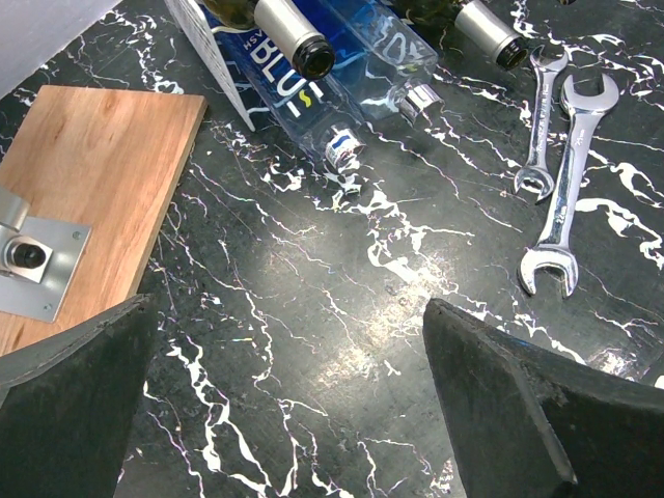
A tool is carried from the metal bracket located at [8, 295] straight over to the small labelled bottle located at [293, 40]. Does it head right or left in the picture?
Answer: right
If the arms must not cross, with one working from the image's left and the other from its right, which object goes to the left arm, the metal bracket located at [8, 295] or the small labelled bottle located at [293, 40]?
Answer: the metal bracket
Would rotating the camera to the right push the wooden board located at [98, 155] further from the centre of view?
Answer: yes
